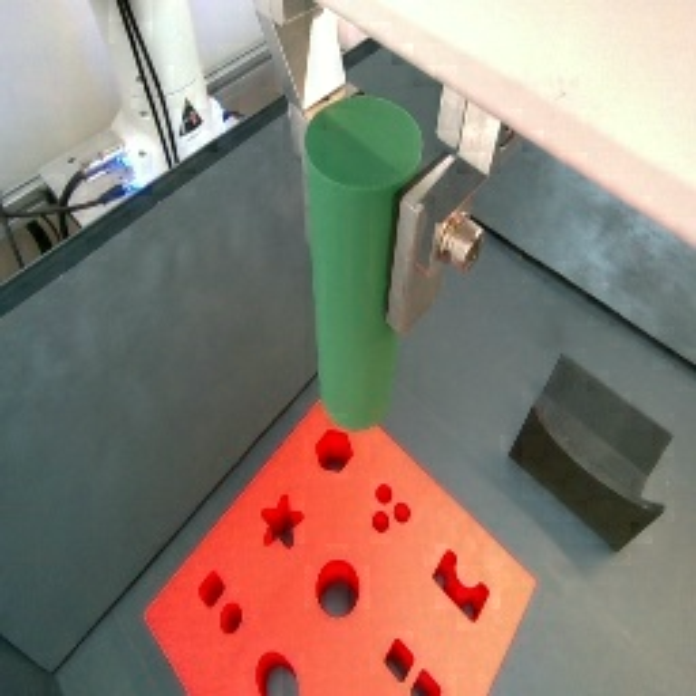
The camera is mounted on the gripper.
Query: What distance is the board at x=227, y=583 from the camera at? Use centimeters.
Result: About 35.3 cm.
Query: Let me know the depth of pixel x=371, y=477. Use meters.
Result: Approximately 0.396 m.
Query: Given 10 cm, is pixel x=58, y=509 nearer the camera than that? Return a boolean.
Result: False
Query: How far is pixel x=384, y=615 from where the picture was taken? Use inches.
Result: Its depth is about 13.4 in.
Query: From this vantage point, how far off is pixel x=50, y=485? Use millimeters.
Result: That's 358 mm.
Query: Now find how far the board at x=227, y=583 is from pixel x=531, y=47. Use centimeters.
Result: Close to 36.1 cm.
